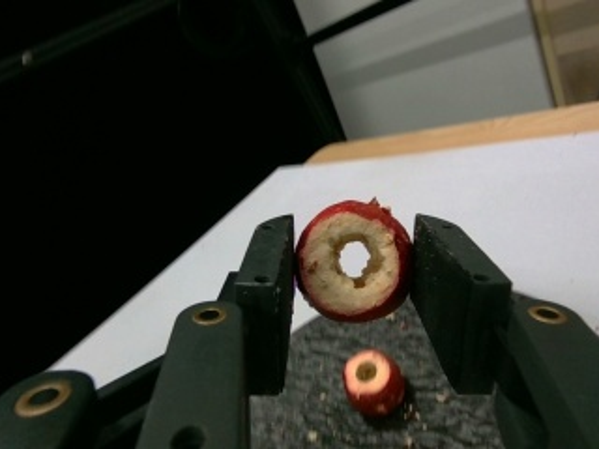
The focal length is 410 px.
estimated width of the red cored fruit at (x=373, y=373) ... 3 cm.
the red cored fruit at (x=373, y=373) depth estimate ... 20 cm.
